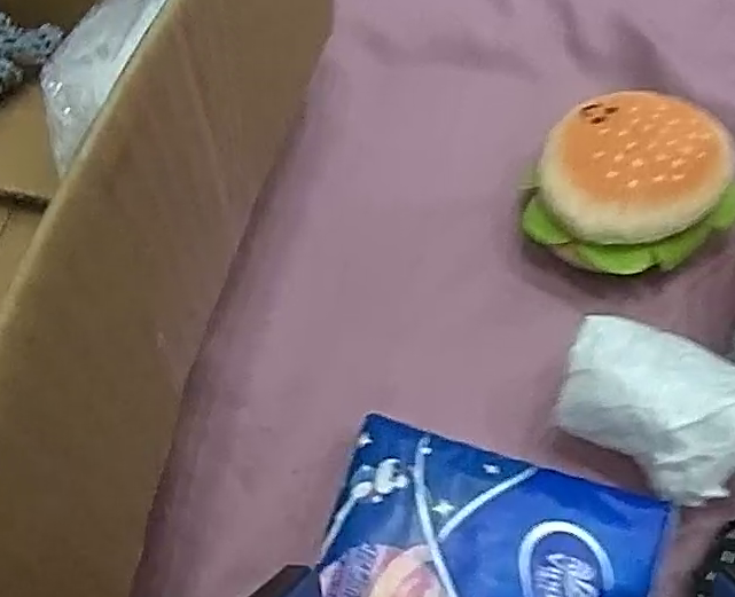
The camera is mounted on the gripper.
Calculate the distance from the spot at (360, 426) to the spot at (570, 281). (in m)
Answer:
0.068 meters.
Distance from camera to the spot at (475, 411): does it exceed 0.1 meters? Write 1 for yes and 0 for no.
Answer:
1
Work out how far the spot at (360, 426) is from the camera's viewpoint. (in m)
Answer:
0.203 meters.
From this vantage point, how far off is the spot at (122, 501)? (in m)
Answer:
0.160 meters.
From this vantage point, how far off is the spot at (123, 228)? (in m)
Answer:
0.148 meters.
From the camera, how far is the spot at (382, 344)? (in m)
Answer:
0.216 meters.
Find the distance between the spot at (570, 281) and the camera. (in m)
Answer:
0.222 meters.
